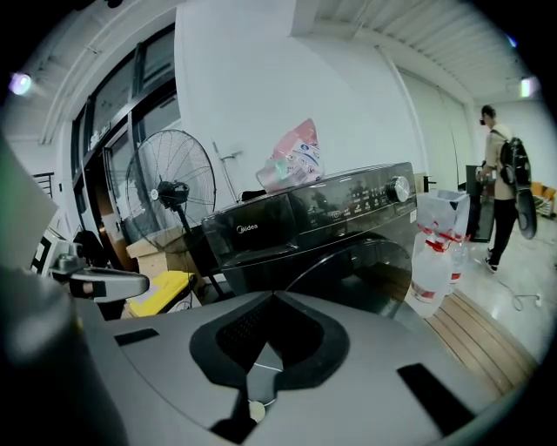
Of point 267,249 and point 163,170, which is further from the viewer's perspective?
point 163,170

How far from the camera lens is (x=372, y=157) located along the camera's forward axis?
89.9 centimetres

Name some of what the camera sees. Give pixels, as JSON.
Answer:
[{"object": "backpack", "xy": [516, 162]}]

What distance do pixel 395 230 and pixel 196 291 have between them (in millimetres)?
1636

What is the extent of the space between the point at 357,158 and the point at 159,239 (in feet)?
6.028

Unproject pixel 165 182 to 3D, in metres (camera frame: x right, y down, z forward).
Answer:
(-0.677, -0.269, 0.644)

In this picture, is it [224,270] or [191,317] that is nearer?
[191,317]

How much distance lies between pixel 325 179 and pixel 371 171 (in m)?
0.118

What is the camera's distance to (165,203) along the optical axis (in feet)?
2.197

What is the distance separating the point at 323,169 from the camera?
30.3cm

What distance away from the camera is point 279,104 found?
766 millimetres

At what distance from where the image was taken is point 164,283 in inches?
24.00

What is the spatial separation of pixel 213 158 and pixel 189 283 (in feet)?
2.763

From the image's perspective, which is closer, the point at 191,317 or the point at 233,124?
the point at 191,317

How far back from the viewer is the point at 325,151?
0.878 meters

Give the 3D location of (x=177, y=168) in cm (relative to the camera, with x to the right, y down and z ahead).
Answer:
(-72.4, -42.3, 78.1)

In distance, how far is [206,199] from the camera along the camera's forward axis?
35.00 inches

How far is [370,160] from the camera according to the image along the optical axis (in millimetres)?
906
